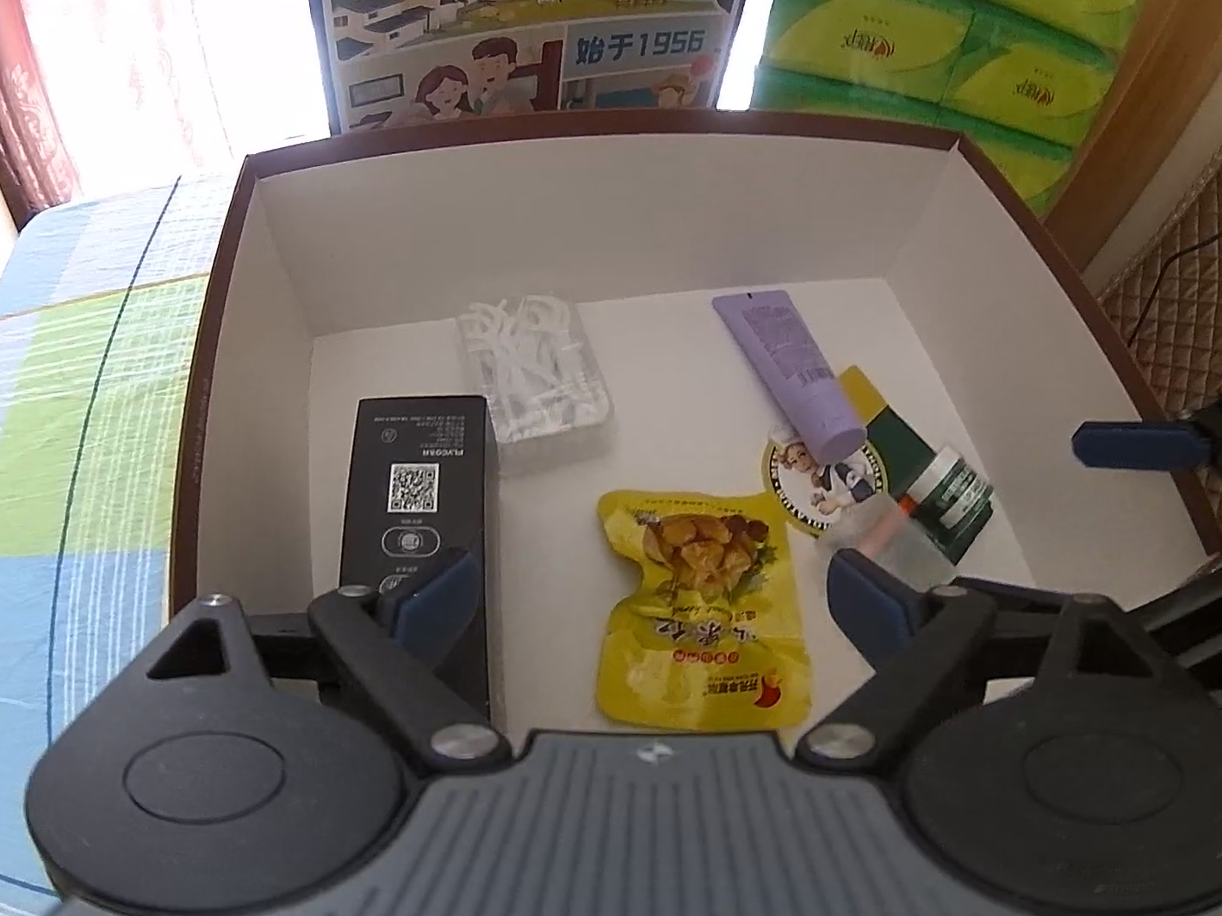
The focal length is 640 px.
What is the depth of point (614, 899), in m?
0.04
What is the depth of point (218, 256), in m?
0.18
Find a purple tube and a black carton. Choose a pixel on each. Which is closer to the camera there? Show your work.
Purple tube: at (769, 328), depth ≈ 32.5 cm
Black carton: at (419, 492), depth ≈ 18.2 cm
Depths: 18.2 < 32.5
Answer: black carton
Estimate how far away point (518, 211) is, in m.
0.27
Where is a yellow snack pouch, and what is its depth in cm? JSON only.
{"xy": [702, 647], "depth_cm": 23.4}
